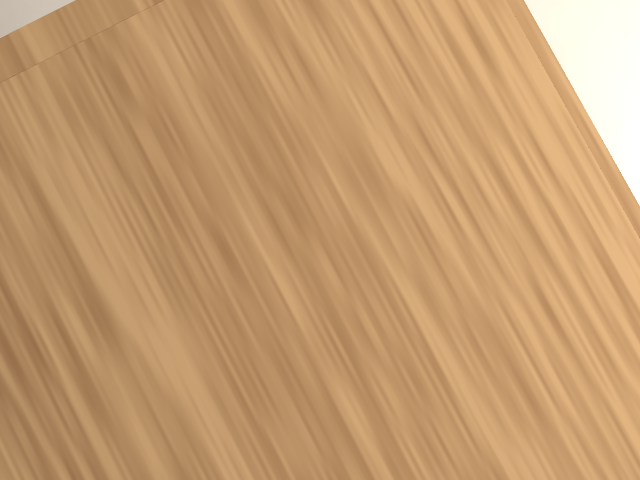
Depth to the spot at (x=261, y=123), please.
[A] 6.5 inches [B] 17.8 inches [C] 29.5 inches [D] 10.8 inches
D
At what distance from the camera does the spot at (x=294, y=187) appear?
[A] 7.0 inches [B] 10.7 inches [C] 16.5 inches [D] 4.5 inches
B
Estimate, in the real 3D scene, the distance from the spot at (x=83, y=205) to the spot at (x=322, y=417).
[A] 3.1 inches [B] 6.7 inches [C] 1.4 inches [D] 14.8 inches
A
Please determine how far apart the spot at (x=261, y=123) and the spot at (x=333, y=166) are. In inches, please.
0.8 inches
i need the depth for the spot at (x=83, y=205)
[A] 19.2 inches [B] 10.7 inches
B
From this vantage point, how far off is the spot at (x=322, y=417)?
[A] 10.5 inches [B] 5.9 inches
A
